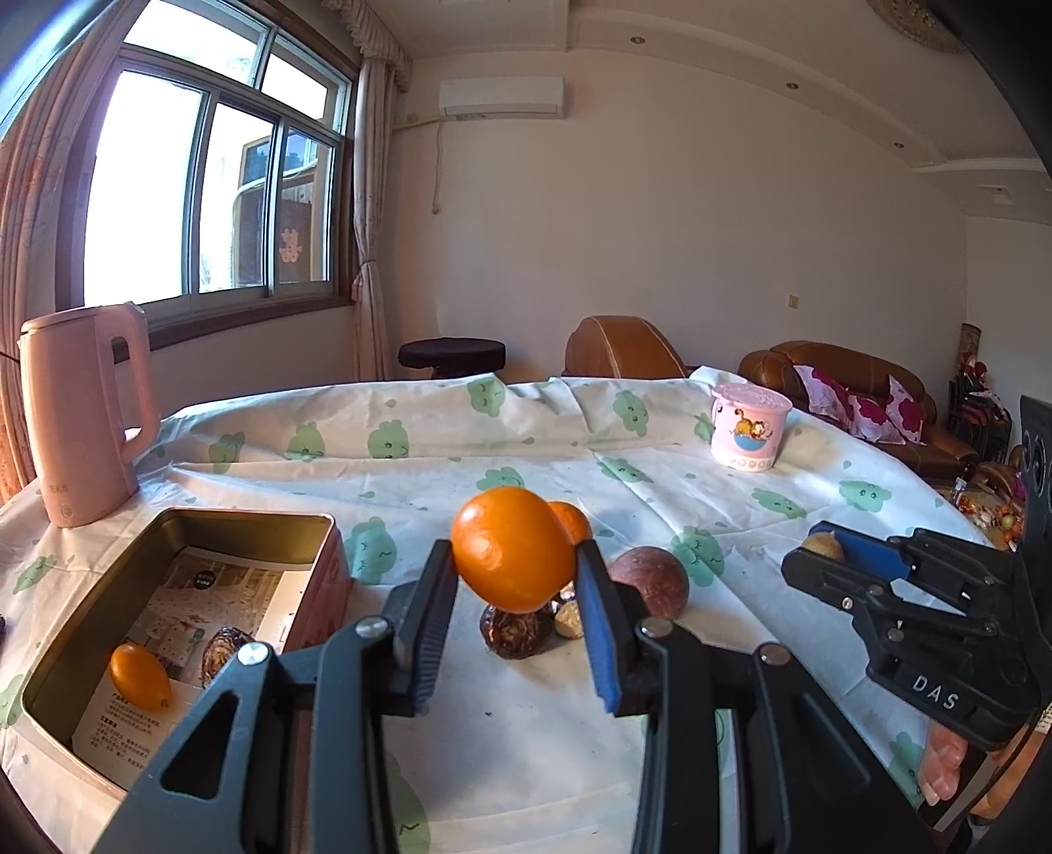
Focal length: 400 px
If y increases upward from the bottom of the image, is the y of the round orange at (513, 550) minus the y of the pink cup negative or positive? Answer in JSON.

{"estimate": "negative"}

Suppose a radar at the camera lens pinged once. Would the echo off the round orange at (513, 550) arrive before the echo off the pink cup? Answer in JSON.

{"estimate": "yes"}

The pink cup would end up on which side, left or right, if the picture were turned through 180°? Answer in JSON.

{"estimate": "left"}

With equal real widths, which would appear wider in the image: the round orange at (513, 550) or the pink cup? Answer in JSON.

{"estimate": "the round orange"}

Turning the picture a quarter turn counterclockwise, is the round orange at (513, 550) then below or above the pink cup? Answer in JSON.

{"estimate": "below"}

